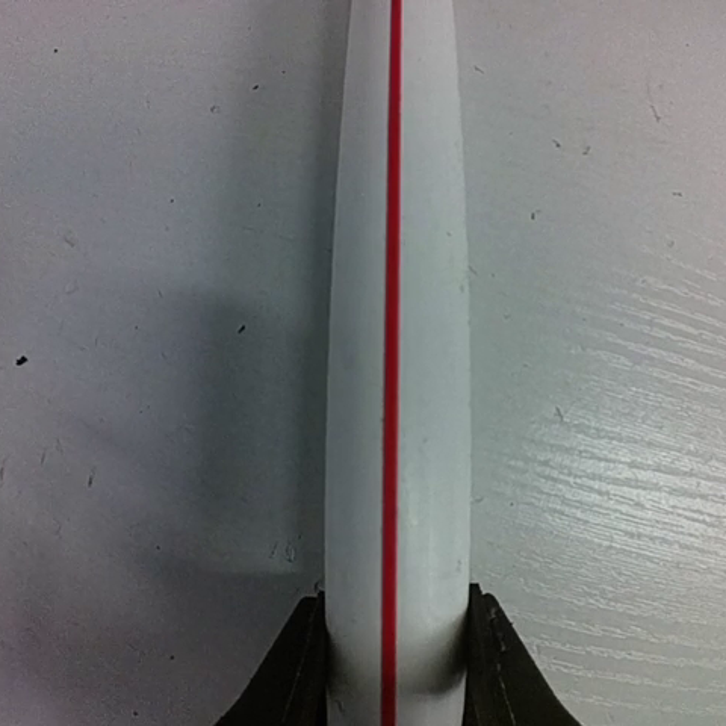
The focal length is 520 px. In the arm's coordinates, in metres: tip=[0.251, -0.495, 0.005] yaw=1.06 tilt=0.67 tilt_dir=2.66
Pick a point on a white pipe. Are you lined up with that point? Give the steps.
White pipe: pixel (431, 589)
Going straight down, the gripper lands at: (405, 606)
Gap right in the image ~ 0.006 m
Gap up in the image ~ 0.007 m
Image right, in the arm's axes = (cos(yaw), sin(yaw)) = (cos(1.06), sin(1.06)) = (0.489, 0.872)
Image up, in the arm's axes = (-sin(yaw), cos(yaw)) = (-0.872, 0.489)
Move = gap right * image right + gap up * image up = 0.006 * (0.489, 0.872) + 0.007 * (-0.872, 0.489) = (-0.003, 0.009) m
New position = tip + move = (0.251, -0.495) + (-0.003, 0.009) = (0.248, -0.486) m
Distance to move = sqrt((-0.003)**2 + 0.009**2) = 0.009 m
Lined up (within 0.02 m)? 0.009 < 0.02, so yes
